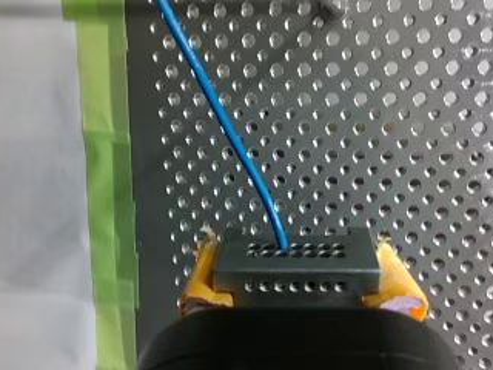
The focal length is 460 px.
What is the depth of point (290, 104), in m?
0.337
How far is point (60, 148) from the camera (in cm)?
38.7
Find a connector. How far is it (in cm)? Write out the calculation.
Pixel: (296, 258)
Edge pixels: (214, 266), (378, 266)
Apparent size = 378 - 214 = 164 px
Actual size ≈ 4.0 cm
Distance = focal length * actual size / apparent size = 460 * 4.0 / 164 = 11.2 cm
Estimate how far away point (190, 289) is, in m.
0.116
